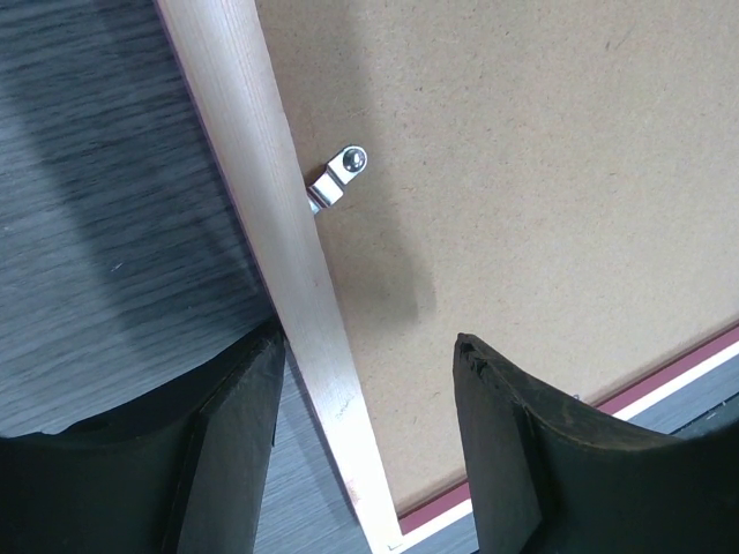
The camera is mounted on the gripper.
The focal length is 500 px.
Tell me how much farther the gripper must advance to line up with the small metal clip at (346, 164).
2.3 cm

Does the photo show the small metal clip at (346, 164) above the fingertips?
yes

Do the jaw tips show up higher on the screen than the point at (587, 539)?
yes

